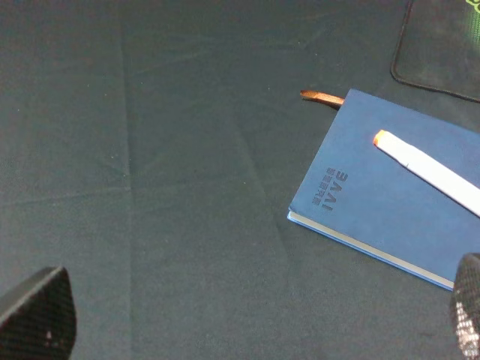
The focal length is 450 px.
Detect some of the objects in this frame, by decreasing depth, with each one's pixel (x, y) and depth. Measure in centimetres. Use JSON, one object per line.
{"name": "black mouse pad", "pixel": [438, 49], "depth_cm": 50.0}
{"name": "white marker", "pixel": [415, 160], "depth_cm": 38.9}
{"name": "blue notebook", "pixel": [352, 193], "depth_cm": 38.4}

